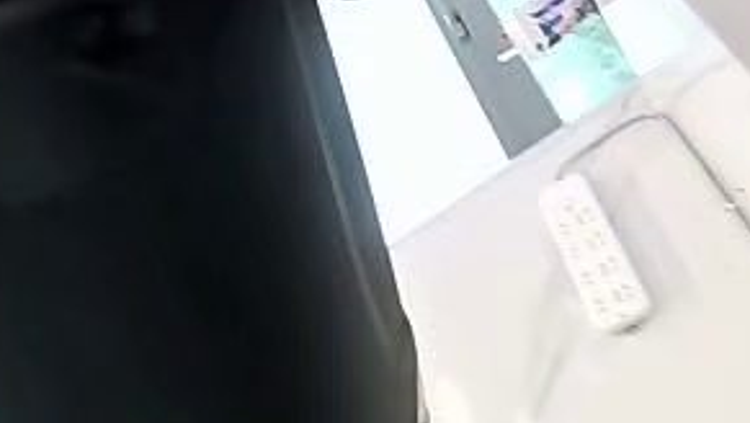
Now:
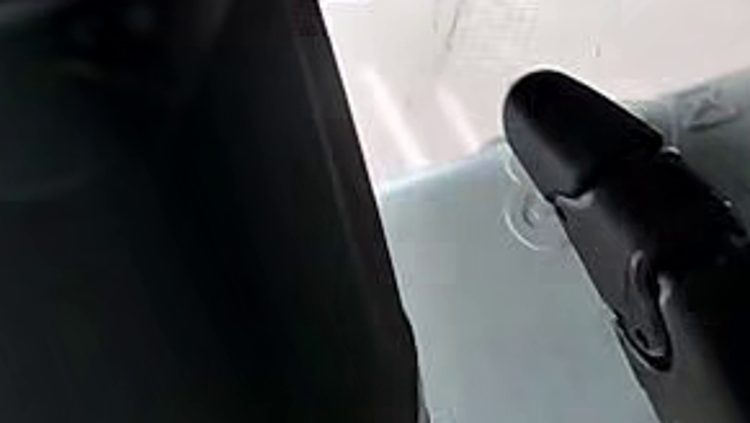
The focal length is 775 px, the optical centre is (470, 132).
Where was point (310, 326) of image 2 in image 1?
on the gripper
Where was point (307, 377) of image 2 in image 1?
on the gripper
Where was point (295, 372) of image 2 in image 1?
on the gripper
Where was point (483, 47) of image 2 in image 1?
out of view
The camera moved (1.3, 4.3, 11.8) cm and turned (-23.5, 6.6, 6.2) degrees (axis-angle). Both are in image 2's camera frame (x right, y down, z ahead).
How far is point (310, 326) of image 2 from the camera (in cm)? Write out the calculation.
Same point in image 1: it moves with the camera, so can't triangulate
Estimated depth ≈ 6.1 cm
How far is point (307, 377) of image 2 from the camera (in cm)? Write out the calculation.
Same point in image 1: it moves with the camera, so can't triangulate
Estimated depth ≈ 6.1 cm
